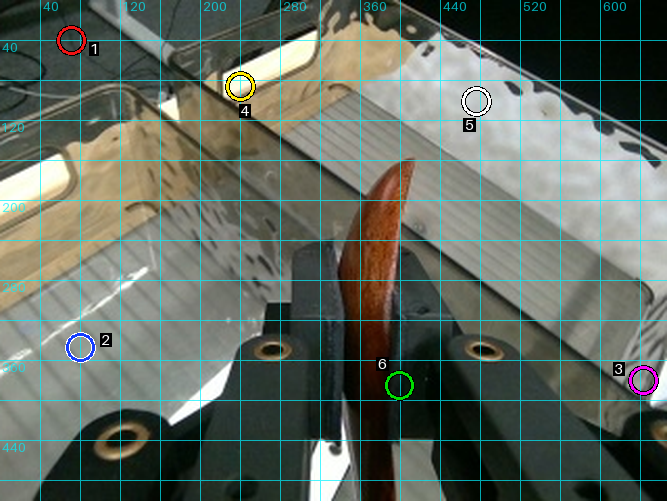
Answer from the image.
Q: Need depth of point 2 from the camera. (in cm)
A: 19 cm
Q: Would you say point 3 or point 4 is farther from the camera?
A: point 4
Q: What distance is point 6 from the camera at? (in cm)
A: 8 cm
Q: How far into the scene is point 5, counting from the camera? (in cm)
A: 29 cm
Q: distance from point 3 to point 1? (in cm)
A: 169 cm
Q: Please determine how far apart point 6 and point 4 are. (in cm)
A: 23 cm
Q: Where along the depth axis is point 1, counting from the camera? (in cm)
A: 138 cm
